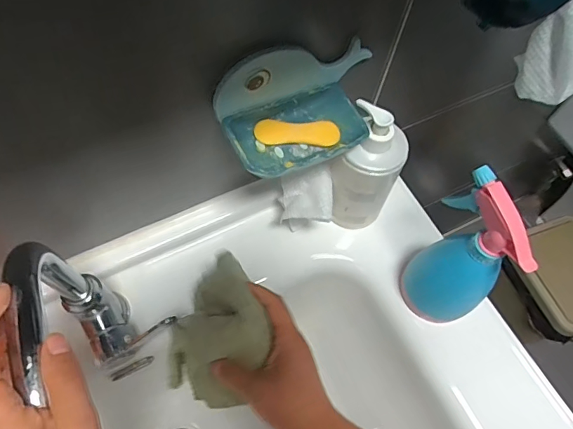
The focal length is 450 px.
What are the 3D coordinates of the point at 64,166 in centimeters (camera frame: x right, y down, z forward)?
(-26.7, -5.8, 52.5)

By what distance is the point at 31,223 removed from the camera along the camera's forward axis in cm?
50.2

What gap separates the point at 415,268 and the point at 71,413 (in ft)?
1.237

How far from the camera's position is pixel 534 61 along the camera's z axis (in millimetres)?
384

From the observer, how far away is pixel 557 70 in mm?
394

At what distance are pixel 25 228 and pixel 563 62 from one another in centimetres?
56.1

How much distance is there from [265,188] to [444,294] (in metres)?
0.240

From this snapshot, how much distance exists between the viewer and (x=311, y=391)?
1.192ft

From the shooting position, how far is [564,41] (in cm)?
36.6

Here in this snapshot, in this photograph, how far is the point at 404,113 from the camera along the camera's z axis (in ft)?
2.525

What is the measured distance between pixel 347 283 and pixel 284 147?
8.20 inches

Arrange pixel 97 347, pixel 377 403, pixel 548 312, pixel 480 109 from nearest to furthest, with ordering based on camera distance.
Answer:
pixel 97 347, pixel 377 403, pixel 548 312, pixel 480 109

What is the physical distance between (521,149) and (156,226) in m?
1.208

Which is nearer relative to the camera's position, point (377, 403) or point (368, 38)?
point (368, 38)

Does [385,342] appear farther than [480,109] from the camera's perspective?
No

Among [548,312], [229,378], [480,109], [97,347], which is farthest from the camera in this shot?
[480,109]

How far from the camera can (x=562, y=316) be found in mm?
1034

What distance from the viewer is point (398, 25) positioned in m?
0.446

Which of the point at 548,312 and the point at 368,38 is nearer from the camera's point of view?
the point at 368,38

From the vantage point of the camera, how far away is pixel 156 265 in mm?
529

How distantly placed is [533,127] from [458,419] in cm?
103.4

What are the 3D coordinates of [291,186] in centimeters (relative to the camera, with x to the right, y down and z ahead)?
(0.5, -3.3, 51.8)

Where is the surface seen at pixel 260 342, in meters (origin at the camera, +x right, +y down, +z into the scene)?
(-0.023, 0.112, 0.388)
